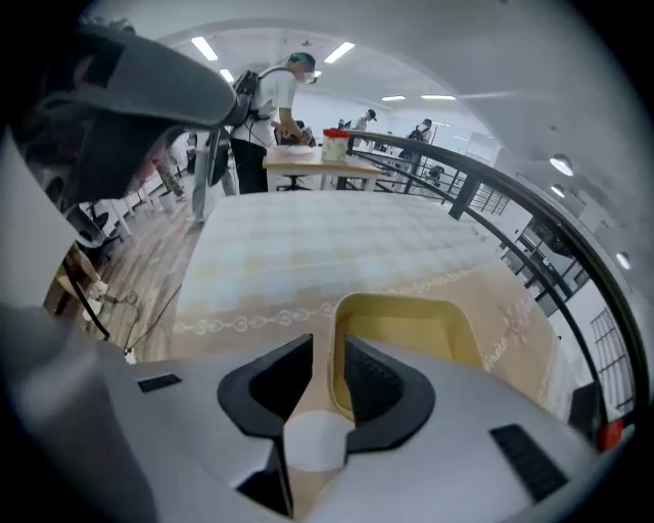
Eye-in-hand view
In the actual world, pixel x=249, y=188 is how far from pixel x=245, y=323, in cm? approximately 116.3 cm
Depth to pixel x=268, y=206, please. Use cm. approximately 35.0 cm
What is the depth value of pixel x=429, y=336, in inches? approximately 6.6 in
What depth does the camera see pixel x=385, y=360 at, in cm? approximately 6.8 cm
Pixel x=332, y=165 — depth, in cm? approximately 88.6 cm
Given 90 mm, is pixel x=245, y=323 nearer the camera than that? no
